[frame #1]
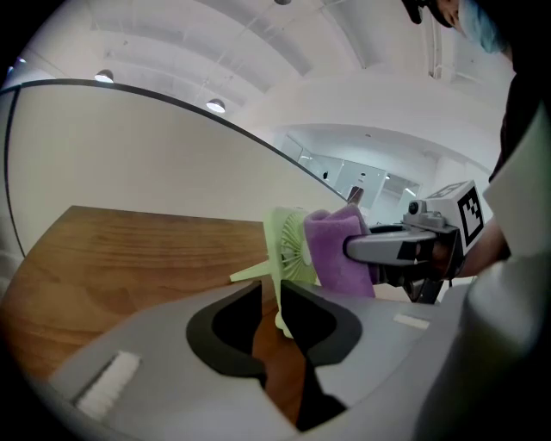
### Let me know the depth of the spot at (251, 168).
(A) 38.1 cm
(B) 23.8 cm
A

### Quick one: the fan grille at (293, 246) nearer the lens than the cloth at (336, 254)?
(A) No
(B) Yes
A

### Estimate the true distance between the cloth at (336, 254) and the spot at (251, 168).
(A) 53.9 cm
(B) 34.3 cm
B

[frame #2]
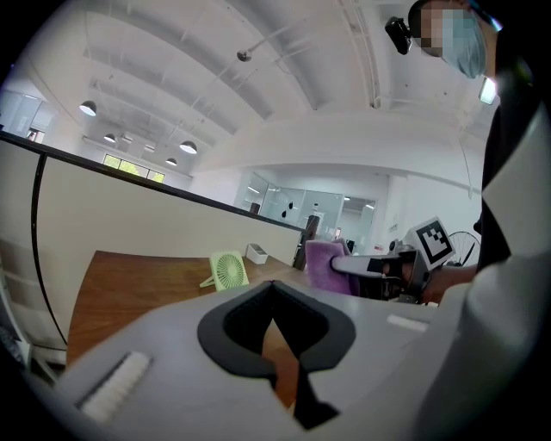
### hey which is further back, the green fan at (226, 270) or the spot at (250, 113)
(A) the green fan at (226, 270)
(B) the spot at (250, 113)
B

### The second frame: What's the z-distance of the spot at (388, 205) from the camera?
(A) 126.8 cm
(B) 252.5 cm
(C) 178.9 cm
B

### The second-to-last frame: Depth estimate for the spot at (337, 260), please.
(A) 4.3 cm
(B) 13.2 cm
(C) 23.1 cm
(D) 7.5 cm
B

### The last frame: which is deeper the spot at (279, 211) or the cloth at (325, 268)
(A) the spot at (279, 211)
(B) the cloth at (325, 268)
A

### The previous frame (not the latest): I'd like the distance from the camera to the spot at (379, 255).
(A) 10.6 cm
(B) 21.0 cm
A

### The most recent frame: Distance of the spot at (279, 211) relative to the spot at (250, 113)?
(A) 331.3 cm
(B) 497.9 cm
A

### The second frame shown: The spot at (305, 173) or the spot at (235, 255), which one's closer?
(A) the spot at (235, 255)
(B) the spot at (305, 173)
A

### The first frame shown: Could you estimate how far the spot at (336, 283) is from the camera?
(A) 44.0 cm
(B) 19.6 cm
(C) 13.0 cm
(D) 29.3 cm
C

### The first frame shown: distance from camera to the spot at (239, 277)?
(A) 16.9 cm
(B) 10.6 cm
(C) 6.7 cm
A

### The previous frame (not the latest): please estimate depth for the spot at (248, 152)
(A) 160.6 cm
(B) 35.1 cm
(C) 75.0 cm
B

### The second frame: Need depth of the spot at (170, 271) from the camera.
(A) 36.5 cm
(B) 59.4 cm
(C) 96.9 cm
A

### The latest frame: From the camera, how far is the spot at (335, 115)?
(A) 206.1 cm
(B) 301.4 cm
A

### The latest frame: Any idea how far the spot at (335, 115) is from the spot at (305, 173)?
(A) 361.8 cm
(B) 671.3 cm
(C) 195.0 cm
C

